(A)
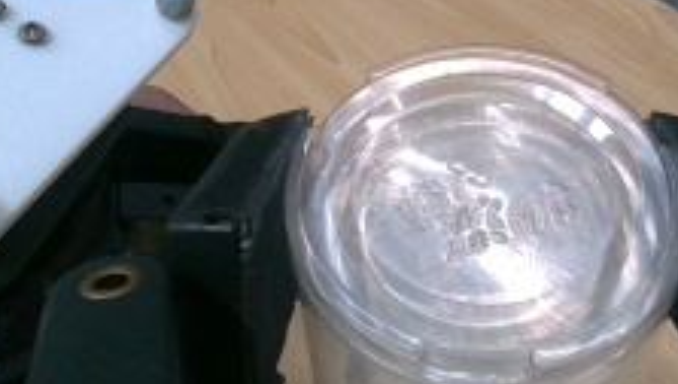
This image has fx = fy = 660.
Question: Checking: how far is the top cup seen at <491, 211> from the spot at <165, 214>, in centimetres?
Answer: approx. 10 cm

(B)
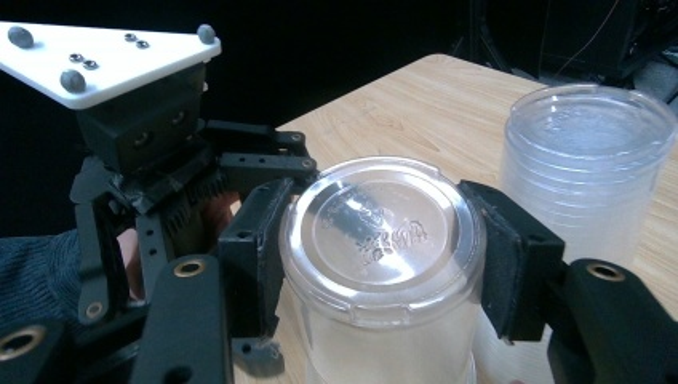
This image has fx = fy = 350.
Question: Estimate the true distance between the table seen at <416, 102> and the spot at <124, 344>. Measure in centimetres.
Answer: approx. 51 cm

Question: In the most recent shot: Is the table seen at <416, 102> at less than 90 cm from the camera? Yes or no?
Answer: yes

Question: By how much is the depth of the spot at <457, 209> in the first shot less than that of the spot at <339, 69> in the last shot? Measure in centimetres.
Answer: 115 cm

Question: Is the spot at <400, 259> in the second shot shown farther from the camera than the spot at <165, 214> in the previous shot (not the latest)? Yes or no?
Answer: no

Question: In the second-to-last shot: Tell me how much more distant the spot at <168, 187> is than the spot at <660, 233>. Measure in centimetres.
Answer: approx. 10 cm

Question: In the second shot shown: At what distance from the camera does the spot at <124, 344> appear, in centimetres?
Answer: approx. 6 cm

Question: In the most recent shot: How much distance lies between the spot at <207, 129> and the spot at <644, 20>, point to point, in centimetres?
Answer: approx. 171 cm

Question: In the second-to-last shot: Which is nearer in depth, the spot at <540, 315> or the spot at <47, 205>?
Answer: the spot at <540, 315>

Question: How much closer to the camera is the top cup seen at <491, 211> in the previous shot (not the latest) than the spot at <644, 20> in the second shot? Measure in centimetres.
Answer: 119 cm

